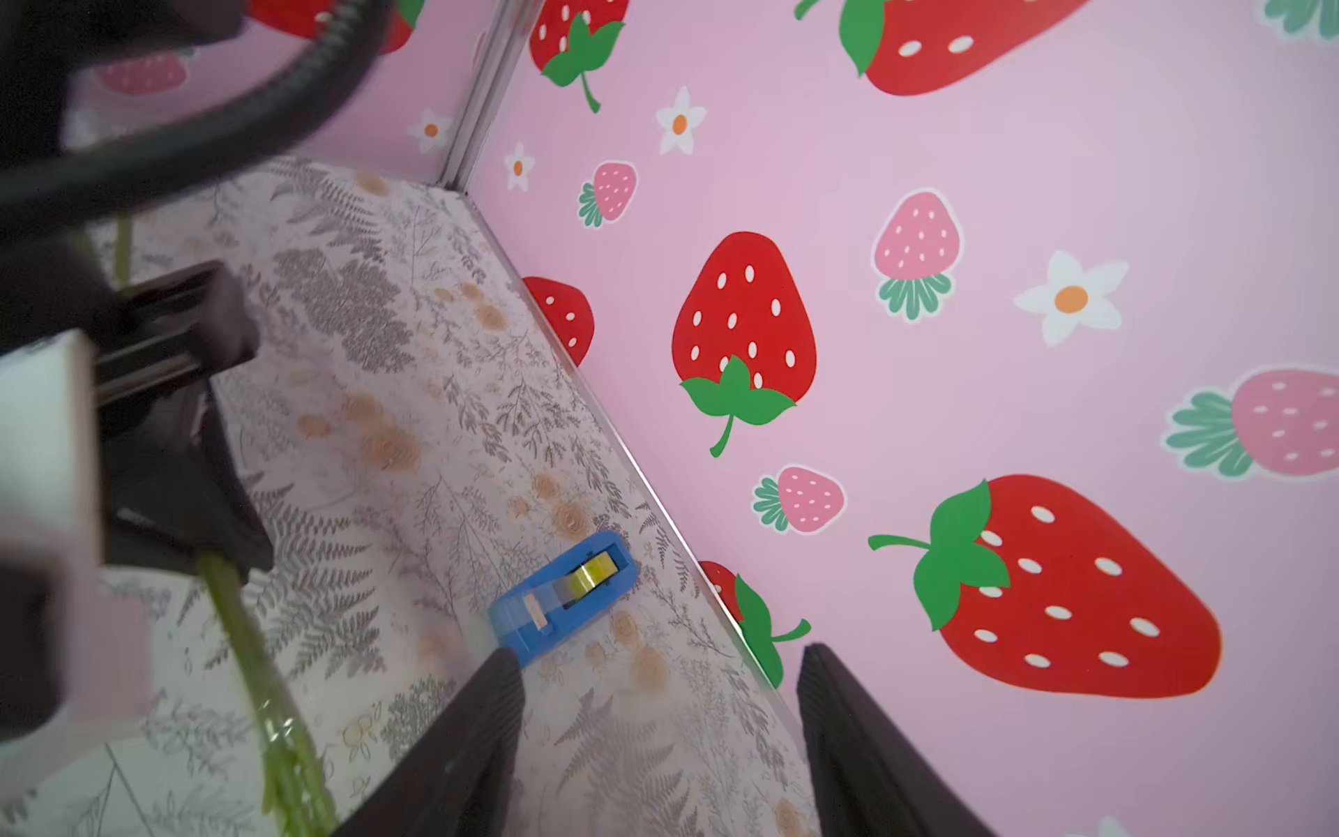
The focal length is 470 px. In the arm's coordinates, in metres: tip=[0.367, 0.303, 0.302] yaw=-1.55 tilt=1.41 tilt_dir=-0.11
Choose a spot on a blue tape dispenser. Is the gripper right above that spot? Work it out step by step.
Blue tape dispenser: pixel (565, 593)
Spot straight below the gripper: below the image
Offset right in the image ~ 0.087 m
Offset up in the image ~ 0.165 m
Image right, in the arm's axes = (cos(yaw), sin(yaw)) = (cos(-1.55), sin(-1.55)) = (0.021, -1.000)
Image up, in the arm's axes = (-sin(yaw), cos(yaw)) = (1.000, 0.021)
Move = offset right * image right + offset up * image up = 0.087 * (0.021, -1.000) + 0.165 * (1.000, 0.021) = (0.167, -0.084) m
Goal = tip + move = (0.367, 0.303) + (0.167, -0.084) = (0.534, 0.219) m
Length of the move = sqrt(0.167**2 + (-0.084)**2) = 0.187 m
Lined up (within 0.02 m)? 0.187 >= 0.02, so no
